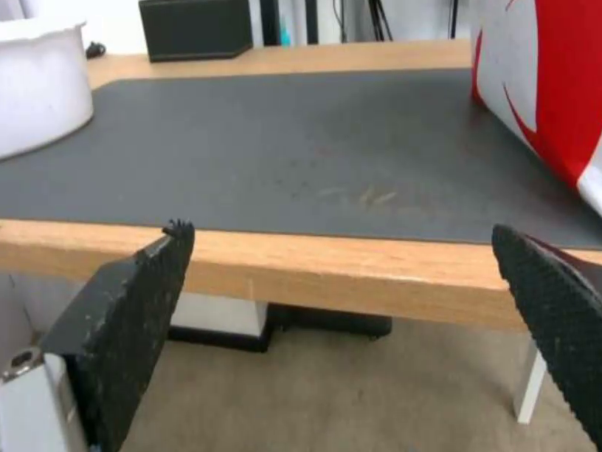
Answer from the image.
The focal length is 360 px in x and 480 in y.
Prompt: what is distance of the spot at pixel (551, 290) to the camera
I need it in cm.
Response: 9.0 centimeters

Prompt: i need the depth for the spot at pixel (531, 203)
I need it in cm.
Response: 24.2 centimeters

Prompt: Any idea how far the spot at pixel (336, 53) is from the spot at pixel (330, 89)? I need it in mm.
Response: 255 millimeters

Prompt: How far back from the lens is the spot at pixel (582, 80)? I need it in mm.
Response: 197 millimeters

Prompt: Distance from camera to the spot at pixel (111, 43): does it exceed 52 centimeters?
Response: yep

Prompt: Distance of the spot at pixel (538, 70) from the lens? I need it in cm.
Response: 23.2 centimeters

